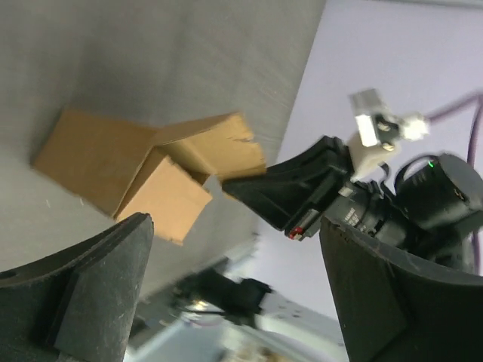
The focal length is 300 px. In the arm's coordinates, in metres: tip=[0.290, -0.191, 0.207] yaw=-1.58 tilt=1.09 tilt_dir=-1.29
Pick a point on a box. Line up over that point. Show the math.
Box: at (124, 166)
Going straight down, the gripper lands at: (15, 136)
Error right in the picture ≈ 0.024 m
Error up in the picture ≈ -0.015 m
Picture right, in the arm's axes = (cos(yaw), sin(yaw)) = (cos(-1.58), sin(-1.58)) = (-0.009, -1.000)
Picture up, in the arm's axes = (-sin(yaw), cos(yaw)) = (1.000, -0.009)
Move = error right · picture right + error up · picture up = 0.024 · (-0.009, -1.000) + (-0.015) · (1.000, -0.009) = (-0.015, -0.024) m
New position = tip + move = (0.290, -0.191) + (-0.015, -0.024) = (0.275, -0.215) m
Distance to move = √((-0.015)² + (-0.024)²) = 0.028 m
Lined up already (within 0.02 m)? 0.028 ≥ 0.02, so no
